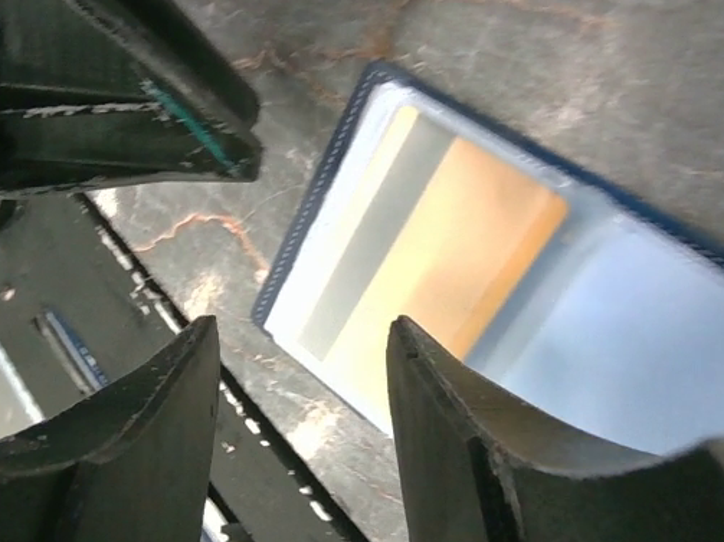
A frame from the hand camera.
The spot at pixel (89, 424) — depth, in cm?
Approximately 8.1 cm
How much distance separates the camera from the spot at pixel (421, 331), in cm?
Approximately 13.4 cm
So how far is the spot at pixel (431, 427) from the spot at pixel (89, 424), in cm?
Approximately 4.9 cm
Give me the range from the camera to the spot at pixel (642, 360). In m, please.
Approximately 0.157 m
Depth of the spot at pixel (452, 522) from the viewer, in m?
Approximately 0.082 m
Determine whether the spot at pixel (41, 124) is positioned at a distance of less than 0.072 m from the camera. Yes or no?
No
